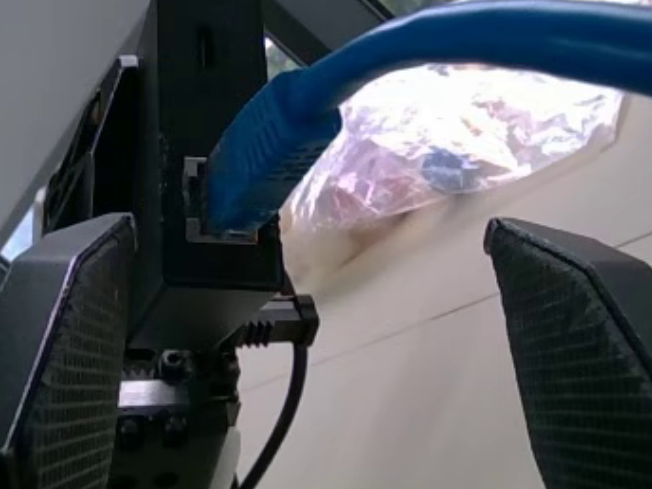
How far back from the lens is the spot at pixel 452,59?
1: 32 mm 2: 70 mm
2

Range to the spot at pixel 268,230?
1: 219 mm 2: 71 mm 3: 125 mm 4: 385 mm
3

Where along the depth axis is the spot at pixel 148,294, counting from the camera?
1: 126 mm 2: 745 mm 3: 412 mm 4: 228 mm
1

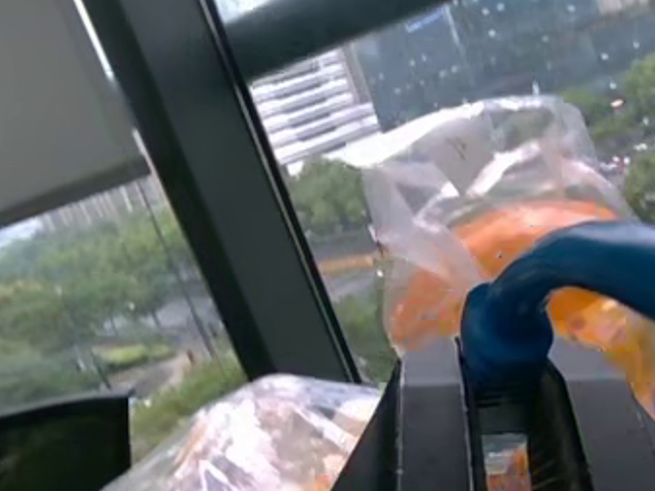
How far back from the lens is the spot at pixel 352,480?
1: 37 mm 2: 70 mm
2

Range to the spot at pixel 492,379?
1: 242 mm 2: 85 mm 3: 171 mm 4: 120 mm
2

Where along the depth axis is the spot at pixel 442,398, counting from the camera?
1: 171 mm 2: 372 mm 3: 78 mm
3

